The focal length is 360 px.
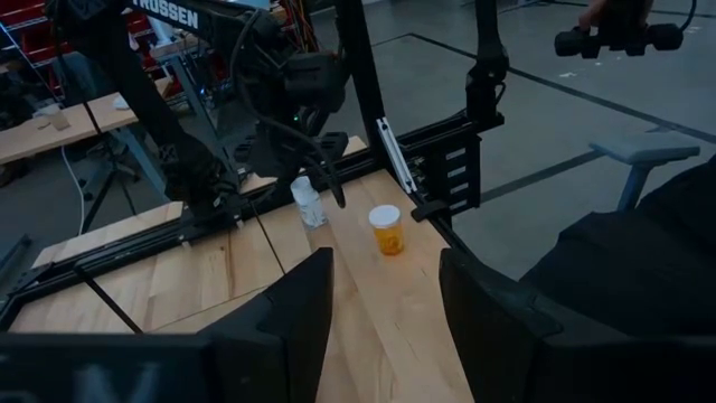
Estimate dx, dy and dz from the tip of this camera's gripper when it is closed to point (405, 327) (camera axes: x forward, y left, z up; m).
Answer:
(0.345, -0.046, -0.135)

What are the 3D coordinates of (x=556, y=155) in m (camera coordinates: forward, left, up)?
(2.095, -1.140, 0.289)

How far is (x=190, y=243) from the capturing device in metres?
0.700

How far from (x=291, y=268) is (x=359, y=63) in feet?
1.211

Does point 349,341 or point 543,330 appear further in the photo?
point 349,341

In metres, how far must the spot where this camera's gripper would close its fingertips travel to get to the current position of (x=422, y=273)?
0.422

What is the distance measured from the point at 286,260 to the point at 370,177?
0.248 m

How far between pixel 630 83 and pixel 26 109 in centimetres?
408.5

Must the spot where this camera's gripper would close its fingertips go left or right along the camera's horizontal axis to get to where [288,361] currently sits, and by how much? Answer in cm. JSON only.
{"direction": "left", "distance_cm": 2.2}

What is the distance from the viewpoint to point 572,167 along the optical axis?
197.4 cm

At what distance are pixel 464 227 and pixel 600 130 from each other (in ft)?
3.848

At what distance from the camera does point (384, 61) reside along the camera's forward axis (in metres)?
4.084

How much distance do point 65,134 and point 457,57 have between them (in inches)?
130.30

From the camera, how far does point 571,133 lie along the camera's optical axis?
87.56 inches

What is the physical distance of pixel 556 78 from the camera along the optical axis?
9.345 ft

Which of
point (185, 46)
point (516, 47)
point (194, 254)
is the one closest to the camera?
point (194, 254)

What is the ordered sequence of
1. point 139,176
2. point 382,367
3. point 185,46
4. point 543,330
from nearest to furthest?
point 543,330 → point 382,367 → point 185,46 → point 139,176

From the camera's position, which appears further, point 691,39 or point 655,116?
point 691,39

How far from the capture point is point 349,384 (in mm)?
412

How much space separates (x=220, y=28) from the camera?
0.442m

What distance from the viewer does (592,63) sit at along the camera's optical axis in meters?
2.923

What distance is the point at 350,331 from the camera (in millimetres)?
467

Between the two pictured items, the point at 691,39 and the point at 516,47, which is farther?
the point at 516,47

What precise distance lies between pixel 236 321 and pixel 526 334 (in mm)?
51

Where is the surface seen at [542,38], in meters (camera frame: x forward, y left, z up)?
(3.608, -1.822, 1.668)

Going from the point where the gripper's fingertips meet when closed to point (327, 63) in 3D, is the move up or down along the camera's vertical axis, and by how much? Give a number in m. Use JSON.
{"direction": "up", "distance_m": 0.199}

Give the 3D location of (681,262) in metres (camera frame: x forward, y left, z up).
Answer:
(0.624, -0.559, -0.101)
